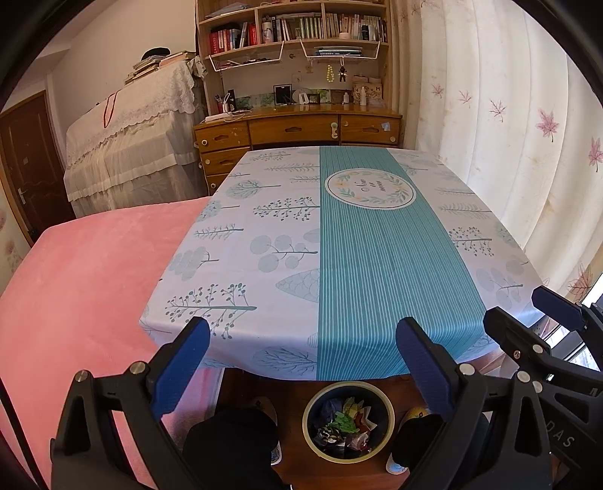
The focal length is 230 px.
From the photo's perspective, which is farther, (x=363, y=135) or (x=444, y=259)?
(x=363, y=135)

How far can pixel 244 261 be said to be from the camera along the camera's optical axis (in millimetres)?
333

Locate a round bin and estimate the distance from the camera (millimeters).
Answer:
[348, 388], 572 millimeters

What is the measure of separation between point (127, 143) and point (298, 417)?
1.77m

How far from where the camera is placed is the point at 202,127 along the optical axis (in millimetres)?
1103

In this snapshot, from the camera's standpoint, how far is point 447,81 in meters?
0.52

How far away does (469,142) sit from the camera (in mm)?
519

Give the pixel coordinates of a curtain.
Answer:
(508, 132)

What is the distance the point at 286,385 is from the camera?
30.59 inches

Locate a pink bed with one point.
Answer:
[75,283]

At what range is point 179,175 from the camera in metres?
1.23

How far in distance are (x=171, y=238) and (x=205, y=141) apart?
0.84 metres

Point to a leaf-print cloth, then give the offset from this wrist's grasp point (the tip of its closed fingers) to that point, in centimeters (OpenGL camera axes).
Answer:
(264, 226), offset (-6.2, 8.3, -26.2)

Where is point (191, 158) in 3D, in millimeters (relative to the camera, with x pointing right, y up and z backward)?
(-686, 604, -1255)

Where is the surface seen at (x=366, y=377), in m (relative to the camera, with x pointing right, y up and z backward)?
(0.098, -0.182, -0.304)

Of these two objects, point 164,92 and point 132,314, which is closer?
point 132,314

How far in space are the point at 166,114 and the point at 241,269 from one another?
1.35 meters

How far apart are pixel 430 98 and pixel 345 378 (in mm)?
1034

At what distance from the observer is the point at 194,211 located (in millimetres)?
712

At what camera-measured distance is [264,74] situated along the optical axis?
1.26 metres

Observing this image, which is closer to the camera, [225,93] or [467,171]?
[467,171]
